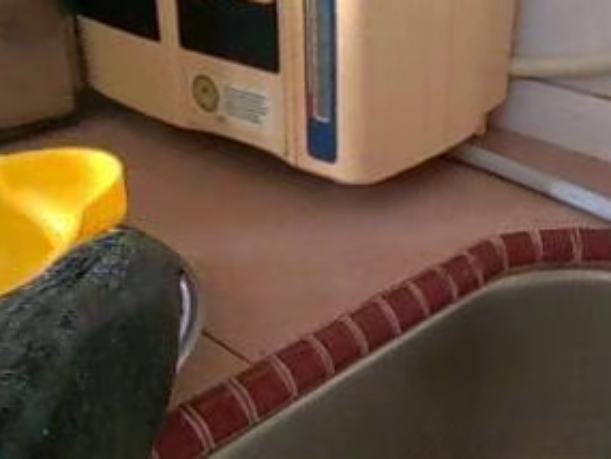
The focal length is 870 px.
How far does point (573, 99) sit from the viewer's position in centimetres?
46.5

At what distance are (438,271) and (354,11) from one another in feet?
0.376

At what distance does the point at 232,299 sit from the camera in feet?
1.143

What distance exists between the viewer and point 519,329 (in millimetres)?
384

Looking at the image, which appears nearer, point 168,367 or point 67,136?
point 168,367

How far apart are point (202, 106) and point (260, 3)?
7.1 cm

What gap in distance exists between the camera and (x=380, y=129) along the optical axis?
15.11 inches

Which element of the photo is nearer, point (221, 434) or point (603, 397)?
point (221, 434)

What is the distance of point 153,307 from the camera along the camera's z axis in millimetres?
88

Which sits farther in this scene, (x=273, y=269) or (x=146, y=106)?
(x=146, y=106)

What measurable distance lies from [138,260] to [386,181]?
356 millimetres

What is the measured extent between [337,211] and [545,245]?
0.329ft

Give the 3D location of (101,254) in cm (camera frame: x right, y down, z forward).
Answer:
(-2.1, 0.3, 9.0)

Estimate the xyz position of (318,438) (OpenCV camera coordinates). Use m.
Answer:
(0.005, 0.078, 0.321)

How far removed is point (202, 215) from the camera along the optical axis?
1.351ft

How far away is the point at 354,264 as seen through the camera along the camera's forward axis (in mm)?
371

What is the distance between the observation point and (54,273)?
84mm

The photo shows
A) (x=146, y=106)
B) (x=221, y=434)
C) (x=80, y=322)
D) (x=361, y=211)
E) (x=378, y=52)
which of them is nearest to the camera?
(x=80, y=322)

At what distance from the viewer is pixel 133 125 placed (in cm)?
51.4

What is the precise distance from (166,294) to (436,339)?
0.911 feet

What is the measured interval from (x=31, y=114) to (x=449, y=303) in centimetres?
26.5

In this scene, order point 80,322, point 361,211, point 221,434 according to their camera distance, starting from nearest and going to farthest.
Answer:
point 80,322 → point 221,434 → point 361,211

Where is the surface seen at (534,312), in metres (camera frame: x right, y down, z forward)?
(0.104, 0.038, 0.382)
